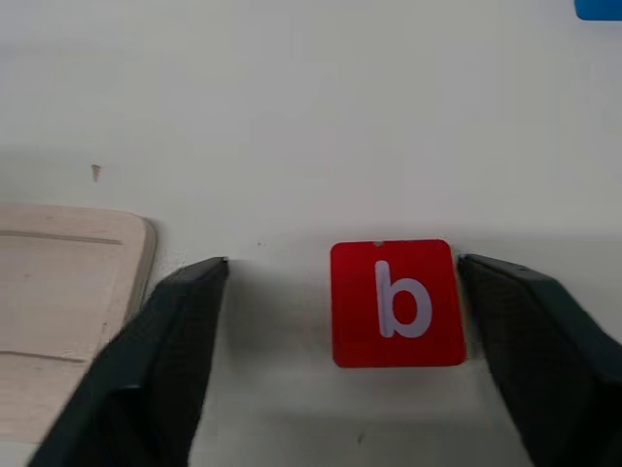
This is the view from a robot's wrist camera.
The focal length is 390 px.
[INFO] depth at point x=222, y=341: 107 mm
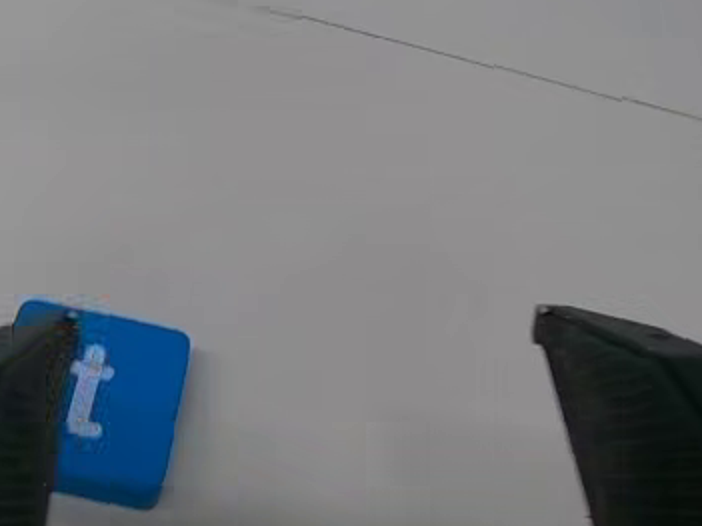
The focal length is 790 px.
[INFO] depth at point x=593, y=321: 98 mm
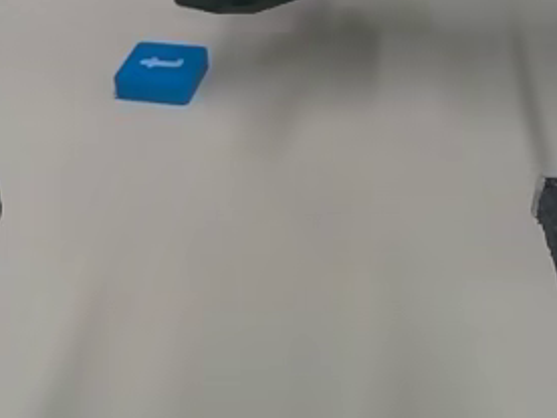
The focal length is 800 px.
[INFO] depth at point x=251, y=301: 251 mm
